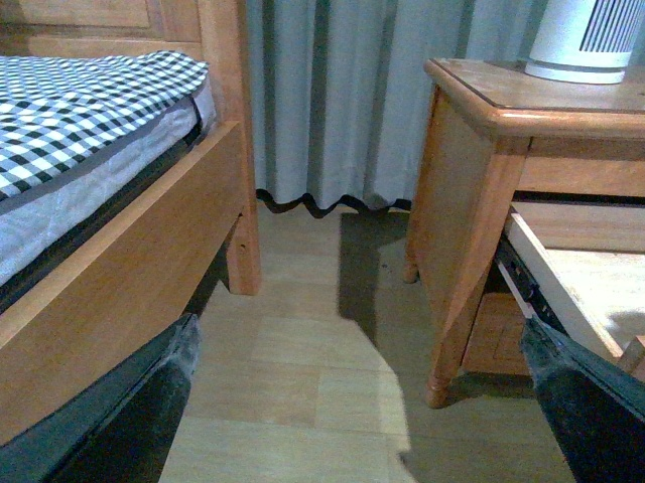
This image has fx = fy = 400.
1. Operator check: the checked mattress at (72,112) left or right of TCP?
Left
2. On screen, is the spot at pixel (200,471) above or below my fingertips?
Below
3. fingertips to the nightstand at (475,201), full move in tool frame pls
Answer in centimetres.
17.3cm right / 12.1cm down / 36.0cm forward
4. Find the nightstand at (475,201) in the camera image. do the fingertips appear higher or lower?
Lower
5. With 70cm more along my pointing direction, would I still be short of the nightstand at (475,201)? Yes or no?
No
